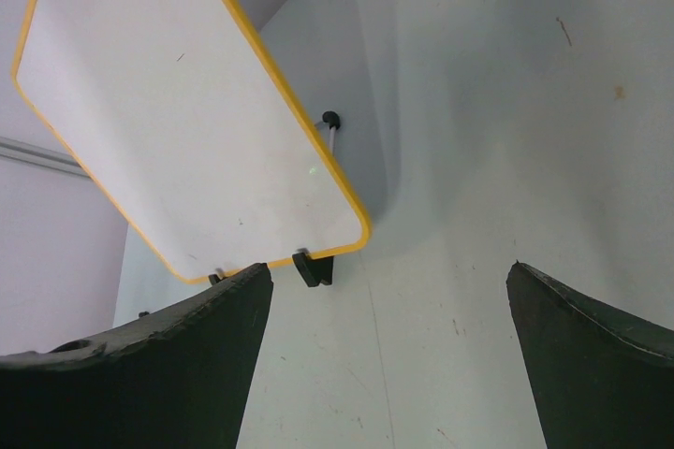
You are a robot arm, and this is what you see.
**Question:** By how much should the gripper move forward to bring its tips level with the whiteboard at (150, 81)? (in millimetres) Roughly is fine. Write numbers in words.
**Answer:** one hundred ninety-two millimetres

**Question:** Exercise: find the lateral displacement from the fingertips to the whiteboard. (in millimetres) Roughly is fine. Write numbers in words.
**Answer:** left: one hundred eighty-one millimetres

